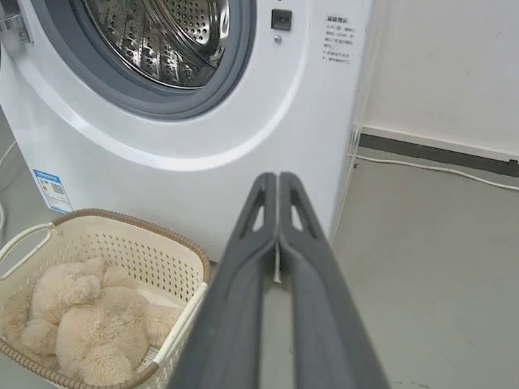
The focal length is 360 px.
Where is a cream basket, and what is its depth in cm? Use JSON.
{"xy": [164, 260], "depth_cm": 60.9}
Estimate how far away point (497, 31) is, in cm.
77.4
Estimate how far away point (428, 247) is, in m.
0.761
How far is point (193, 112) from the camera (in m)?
0.516
